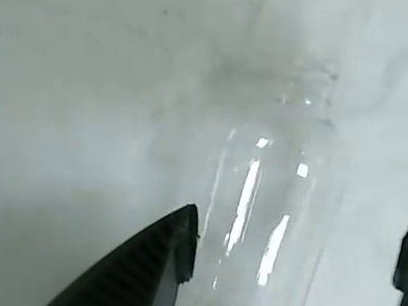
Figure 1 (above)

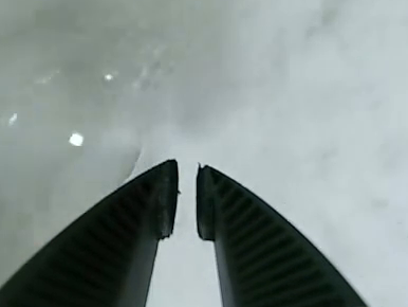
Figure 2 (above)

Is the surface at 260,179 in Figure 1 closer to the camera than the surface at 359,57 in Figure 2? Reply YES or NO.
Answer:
NO
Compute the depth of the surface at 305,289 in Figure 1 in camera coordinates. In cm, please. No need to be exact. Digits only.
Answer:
18
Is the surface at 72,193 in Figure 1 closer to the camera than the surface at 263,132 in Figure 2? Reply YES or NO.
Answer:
NO
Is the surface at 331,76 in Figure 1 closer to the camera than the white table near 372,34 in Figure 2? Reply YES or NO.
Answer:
NO
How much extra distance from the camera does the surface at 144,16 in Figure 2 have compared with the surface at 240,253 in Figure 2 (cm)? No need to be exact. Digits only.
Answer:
3
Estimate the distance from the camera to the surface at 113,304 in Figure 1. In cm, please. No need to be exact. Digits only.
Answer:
10
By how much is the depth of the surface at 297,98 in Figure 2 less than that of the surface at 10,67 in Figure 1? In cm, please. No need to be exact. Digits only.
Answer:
3
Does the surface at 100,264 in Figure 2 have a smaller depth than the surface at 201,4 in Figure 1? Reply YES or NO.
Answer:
YES
